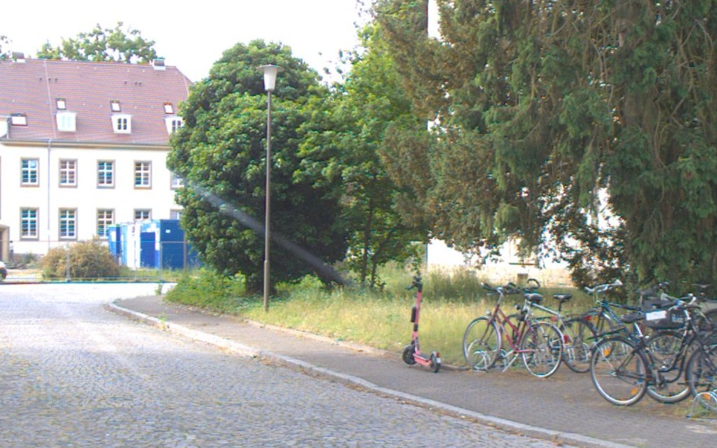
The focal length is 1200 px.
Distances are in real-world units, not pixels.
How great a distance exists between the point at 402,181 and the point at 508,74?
3.81m

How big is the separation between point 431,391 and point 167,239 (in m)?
52.8

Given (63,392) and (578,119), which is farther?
(578,119)

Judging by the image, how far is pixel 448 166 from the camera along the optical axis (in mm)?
22477

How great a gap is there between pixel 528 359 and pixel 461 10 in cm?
989

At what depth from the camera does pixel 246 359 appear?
18301mm

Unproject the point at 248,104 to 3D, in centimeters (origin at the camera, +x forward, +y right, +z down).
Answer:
(3033, -280, -288)

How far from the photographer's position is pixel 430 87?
956 inches

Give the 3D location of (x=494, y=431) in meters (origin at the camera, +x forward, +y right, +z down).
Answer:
(11.32, 1.28, 1.86)

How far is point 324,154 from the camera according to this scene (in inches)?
1164

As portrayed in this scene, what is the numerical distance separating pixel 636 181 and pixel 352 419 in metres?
10.7

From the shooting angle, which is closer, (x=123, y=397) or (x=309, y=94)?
(x=123, y=397)

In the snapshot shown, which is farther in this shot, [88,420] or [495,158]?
[495,158]

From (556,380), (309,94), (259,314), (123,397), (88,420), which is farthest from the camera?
(309,94)

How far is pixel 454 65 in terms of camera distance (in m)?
23.6

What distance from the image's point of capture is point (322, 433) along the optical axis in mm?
10348

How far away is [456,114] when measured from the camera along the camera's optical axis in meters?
22.5

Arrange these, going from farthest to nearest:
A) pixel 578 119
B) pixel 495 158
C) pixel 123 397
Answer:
1. pixel 495 158
2. pixel 578 119
3. pixel 123 397

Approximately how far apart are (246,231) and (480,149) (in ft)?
28.9

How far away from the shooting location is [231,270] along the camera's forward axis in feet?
102

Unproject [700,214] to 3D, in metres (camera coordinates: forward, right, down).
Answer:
(20.62, 5.78, -0.15)

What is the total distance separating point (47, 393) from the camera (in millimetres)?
13322

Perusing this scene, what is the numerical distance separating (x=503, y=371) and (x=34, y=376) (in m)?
6.09
